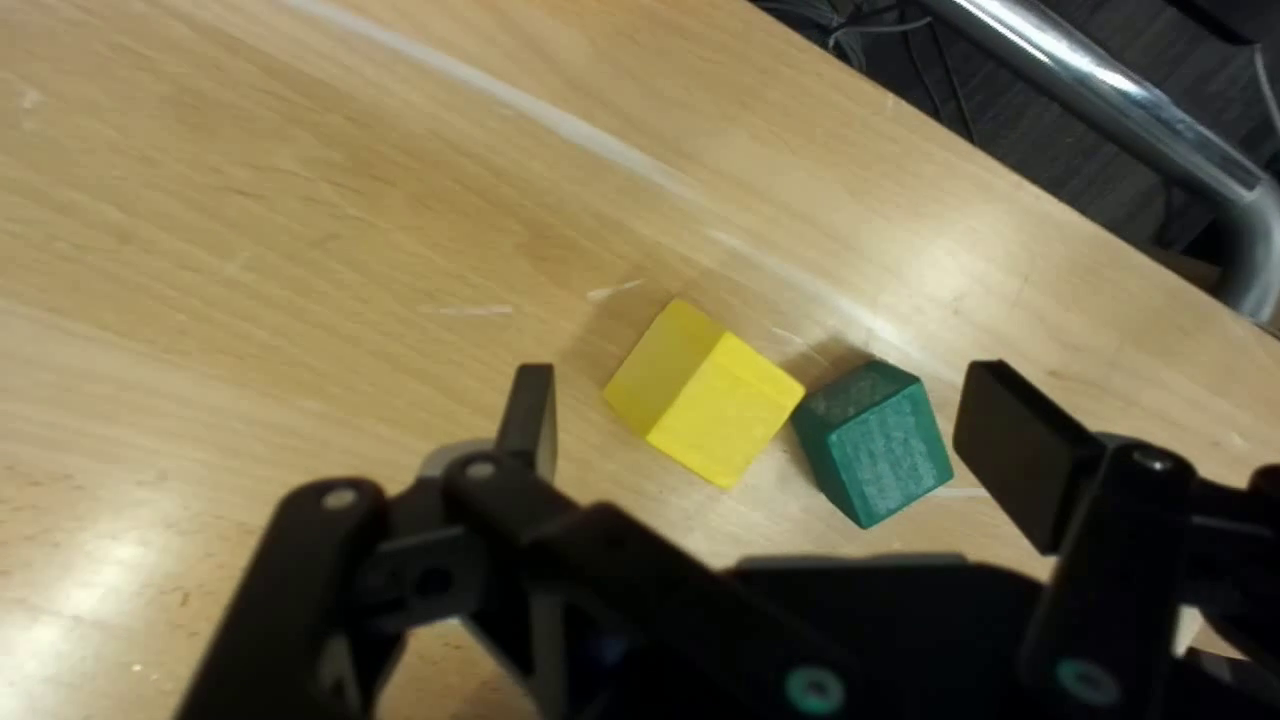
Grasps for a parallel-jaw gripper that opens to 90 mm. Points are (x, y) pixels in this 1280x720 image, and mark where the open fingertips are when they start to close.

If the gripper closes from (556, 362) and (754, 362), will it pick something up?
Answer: No

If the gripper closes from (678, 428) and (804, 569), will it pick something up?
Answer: No

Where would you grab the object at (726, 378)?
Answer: [[598, 295], [800, 430]]

